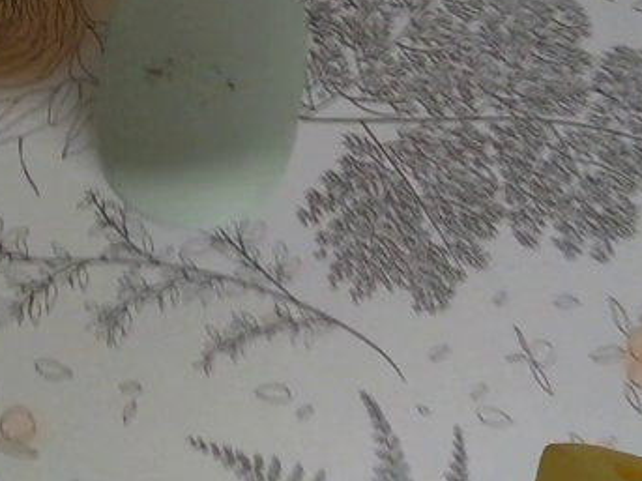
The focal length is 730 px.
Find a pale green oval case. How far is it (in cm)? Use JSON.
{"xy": [203, 68], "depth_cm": 14.2}
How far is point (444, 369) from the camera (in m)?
0.185
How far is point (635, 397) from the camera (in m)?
0.199
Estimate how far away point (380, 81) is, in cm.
17.9
